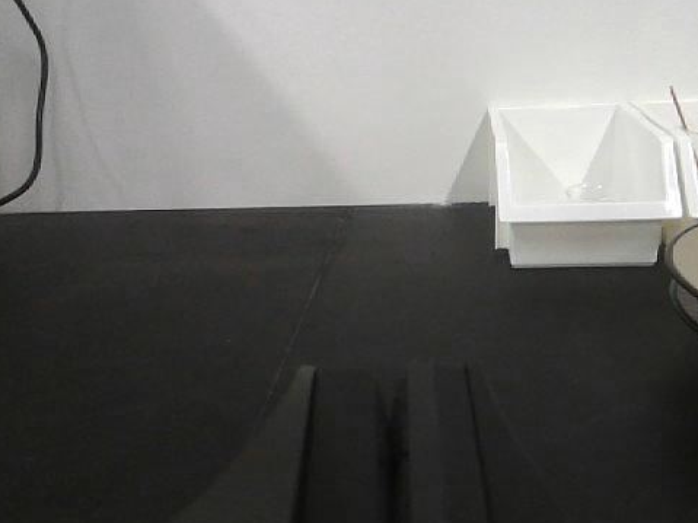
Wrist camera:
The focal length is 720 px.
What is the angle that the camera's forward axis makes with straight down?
68°
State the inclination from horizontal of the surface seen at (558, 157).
89°
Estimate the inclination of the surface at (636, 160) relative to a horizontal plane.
81°
